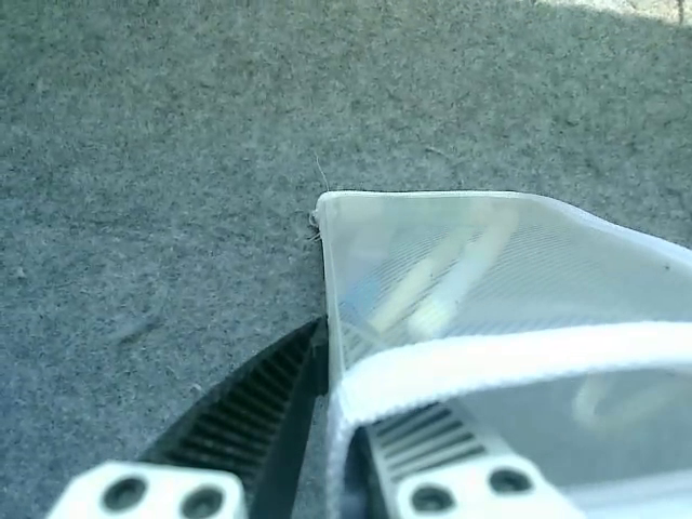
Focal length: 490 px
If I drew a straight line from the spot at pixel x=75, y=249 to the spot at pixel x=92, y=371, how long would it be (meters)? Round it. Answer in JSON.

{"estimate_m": 0.07}

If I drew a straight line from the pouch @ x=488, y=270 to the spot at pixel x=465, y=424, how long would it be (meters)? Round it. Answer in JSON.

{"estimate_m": 0.17}

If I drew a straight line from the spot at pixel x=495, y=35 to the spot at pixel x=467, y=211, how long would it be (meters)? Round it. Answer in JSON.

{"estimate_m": 0.11}

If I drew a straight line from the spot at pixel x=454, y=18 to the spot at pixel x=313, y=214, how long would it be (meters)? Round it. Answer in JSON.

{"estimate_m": 0.15}

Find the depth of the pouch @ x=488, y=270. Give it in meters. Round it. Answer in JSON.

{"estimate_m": 0.26}

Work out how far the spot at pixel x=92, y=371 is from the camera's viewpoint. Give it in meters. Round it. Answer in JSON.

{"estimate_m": 0.27}

